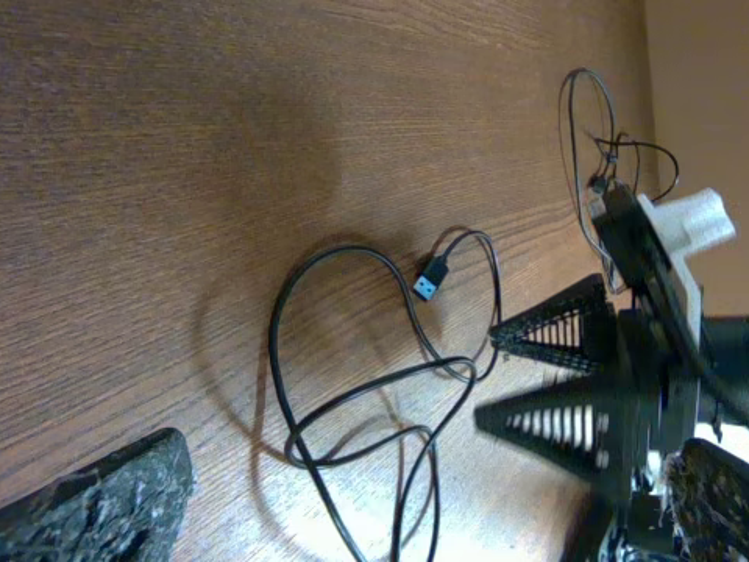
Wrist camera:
Compared with the fingertips, the small plug at pixel x=433, y=275 sits off to the side by 0.6cm left.
Counting only the direction the gripper points, the small plug at pixel x=433, y=275 is ahead of the jaw tips by 21.5cm.
